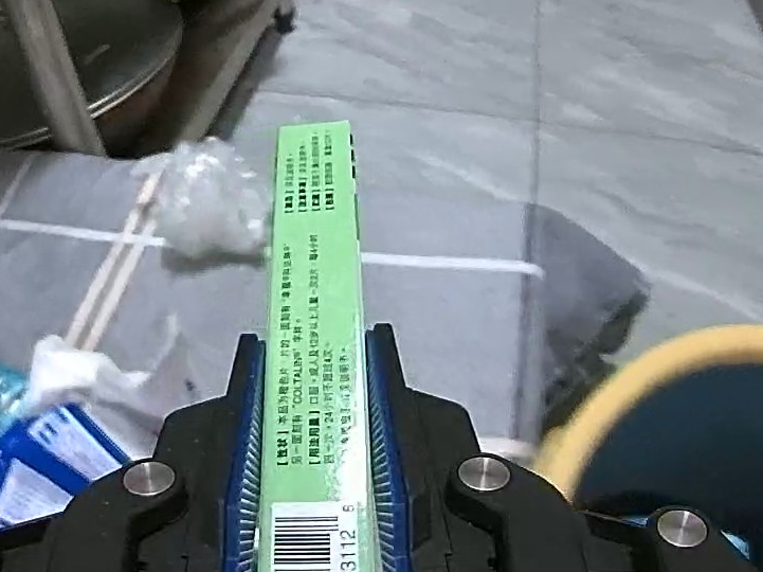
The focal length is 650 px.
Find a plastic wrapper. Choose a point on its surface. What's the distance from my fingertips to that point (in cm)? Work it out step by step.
Where the fingertips would meet: pixel (324, 372), depth: about 12.9 cm
Plastic wrapper: pixel (214, 202), depth: about 39.7 cm
Forward = object depth - fingertip depth = 39.7 - 12.9 = 26.8 cm
Right of the fingertips: about -6.5 cm
Down from the fingertips: about -3.1 cm
Distance = sqrt(forward^2 + right^2 + down^2) = sqrt(26.8^2 + (-6.5)^2 + (-3.1)^2) = 27.8 cm
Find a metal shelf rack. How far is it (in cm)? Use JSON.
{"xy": [225, 11], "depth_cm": 88.6}
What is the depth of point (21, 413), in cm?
32.3
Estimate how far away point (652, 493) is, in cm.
39.2
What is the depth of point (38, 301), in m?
0.401
